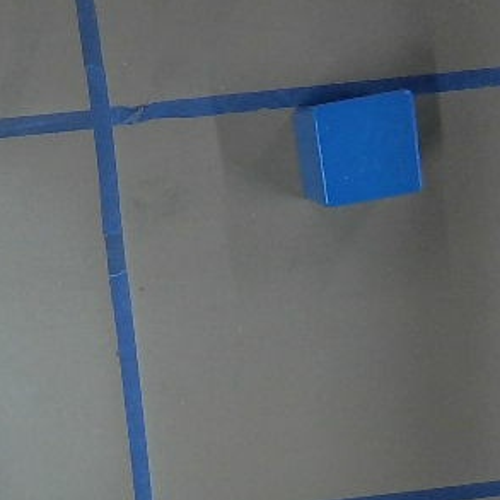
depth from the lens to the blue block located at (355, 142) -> About 15.0 inches.
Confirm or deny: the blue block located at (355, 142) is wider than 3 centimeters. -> Yep
